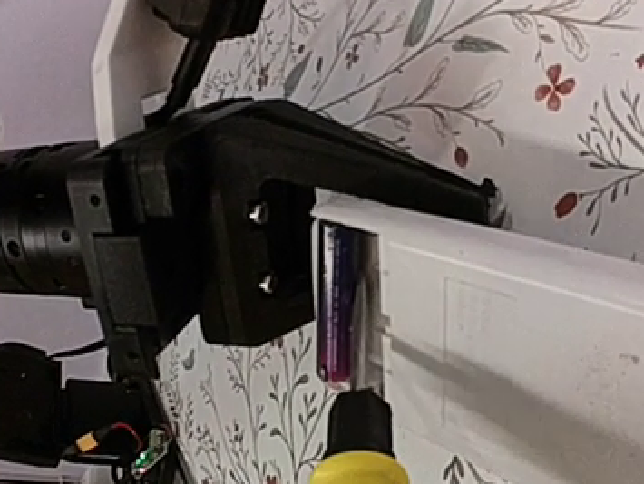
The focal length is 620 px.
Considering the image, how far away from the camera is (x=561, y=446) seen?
11.1 centimetres

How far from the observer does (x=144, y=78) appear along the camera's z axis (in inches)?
7.02

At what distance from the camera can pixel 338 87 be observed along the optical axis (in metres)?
0.284

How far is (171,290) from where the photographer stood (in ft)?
0.540

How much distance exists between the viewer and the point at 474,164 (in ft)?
0.633

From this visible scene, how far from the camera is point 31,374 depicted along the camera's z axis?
1.389 ft

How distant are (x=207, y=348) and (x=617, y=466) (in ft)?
1.007

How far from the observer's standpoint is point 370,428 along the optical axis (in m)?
0.112

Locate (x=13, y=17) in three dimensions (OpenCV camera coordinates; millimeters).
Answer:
(-302, -224, 533)

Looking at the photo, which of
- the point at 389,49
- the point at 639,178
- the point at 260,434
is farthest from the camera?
the point at 260,434

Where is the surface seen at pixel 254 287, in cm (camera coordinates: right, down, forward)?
(-1.9, 1.3, 17.5)

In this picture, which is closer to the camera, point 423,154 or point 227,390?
point 423,154

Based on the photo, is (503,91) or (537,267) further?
(503,91)

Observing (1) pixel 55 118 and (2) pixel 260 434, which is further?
(1) pixel 55 118

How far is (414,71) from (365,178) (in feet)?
0.279

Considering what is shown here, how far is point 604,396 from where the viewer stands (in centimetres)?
10.0

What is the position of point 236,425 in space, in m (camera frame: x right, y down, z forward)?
(-0.047, 0.098, 0.322)

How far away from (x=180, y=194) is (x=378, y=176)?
0.052 meters

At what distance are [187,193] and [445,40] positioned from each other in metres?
0.115

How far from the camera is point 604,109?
15.0 centimetres

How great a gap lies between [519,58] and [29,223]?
0.542 feet

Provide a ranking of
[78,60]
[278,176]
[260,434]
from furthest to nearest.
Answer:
[78,60], [260,434], [278,176]

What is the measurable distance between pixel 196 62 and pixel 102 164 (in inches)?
1.94
